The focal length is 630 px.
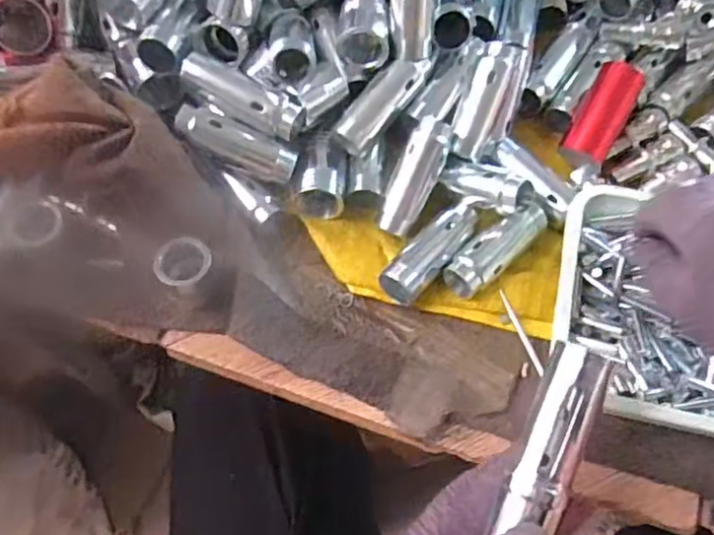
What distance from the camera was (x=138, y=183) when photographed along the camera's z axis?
0.343 metres

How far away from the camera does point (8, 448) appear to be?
757mm

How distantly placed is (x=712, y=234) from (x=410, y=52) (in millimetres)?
199

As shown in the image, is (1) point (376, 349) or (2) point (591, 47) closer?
(1) point (376, 349)

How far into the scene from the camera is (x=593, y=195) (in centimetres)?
34.3

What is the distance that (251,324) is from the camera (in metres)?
0.344

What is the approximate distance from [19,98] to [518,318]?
0.296 m

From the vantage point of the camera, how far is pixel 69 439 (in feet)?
2.723

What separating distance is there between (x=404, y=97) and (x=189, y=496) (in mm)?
301

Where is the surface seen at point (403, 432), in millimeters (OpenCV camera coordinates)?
(25, 88, 330)

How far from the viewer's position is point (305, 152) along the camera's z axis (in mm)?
387

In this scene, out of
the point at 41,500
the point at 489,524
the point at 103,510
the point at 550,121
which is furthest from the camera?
the point at 103,510

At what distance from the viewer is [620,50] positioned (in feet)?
1.395

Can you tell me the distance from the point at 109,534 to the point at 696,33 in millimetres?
865

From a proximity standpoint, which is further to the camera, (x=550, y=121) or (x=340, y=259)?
(x=550, y=121)

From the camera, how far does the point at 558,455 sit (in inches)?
9.95

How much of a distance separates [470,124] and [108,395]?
0.688 meters

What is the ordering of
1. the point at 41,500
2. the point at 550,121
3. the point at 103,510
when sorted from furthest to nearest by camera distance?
the point at 103,510 > the point at 41,500 > the point at 550,121

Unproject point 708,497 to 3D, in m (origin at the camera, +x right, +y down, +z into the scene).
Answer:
(0.184, 0.120, 0.314)

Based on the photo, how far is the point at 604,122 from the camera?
0.381 m

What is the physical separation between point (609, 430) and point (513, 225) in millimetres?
125

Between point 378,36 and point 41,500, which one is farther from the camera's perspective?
point 41,500

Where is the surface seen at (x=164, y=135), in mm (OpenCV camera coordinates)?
(-104, -71, 346)
